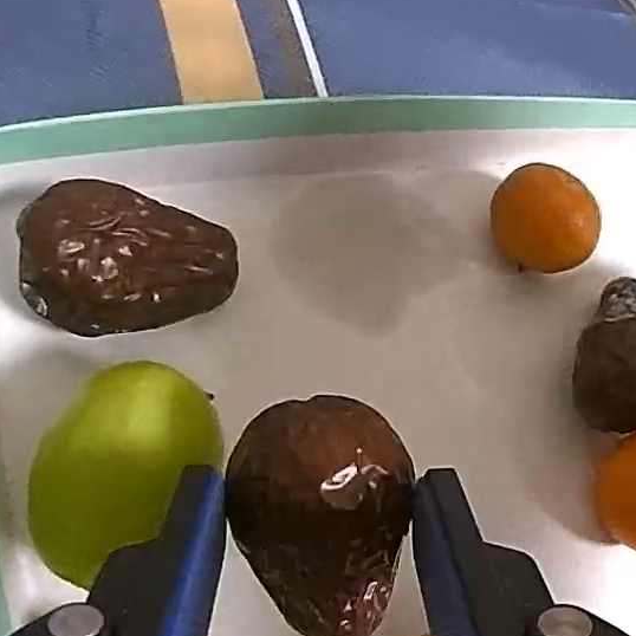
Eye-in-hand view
Drawing a vertical divider line midway between the big avocado at (x=127, y=258) and the dark brown avocado at (x=320, y=534), which side of it is the big avocado at (x=127, y=258) on, right or left?
A: right
B: left
B
Which sideways nudge to the big avocado at (x=127, y=258) is the risky one with the dark brown avocado at (x=320, y=534) nearby, right or left from the camera's view?
A: left
B: right
B
If the dark brown avocado at (x=320, y=534) gets picked up only if it is not closer to the camera than the smaller avocado at (x=623, y=355), does the dark brown avocado at (x=320, y=534) get picked up?
A: yes
B: no
B
If two balls were rolled at equal speed straight from the camera, one to the big avocado at (x=127, y=258) and one to the dark brown avocado at (x=320, y=534), which object would be hit later, the big avocado at (x=127, y=258) or the dark brown avocado at (x=320, y=534)?
A: the dark brown avocado
B: the big avocado
B
If one arm comes in from the left edge of the photo and another from the right, which arm is farther from the smaller avocado at (x=623, y=355), right or left?
A: right
B: left
B
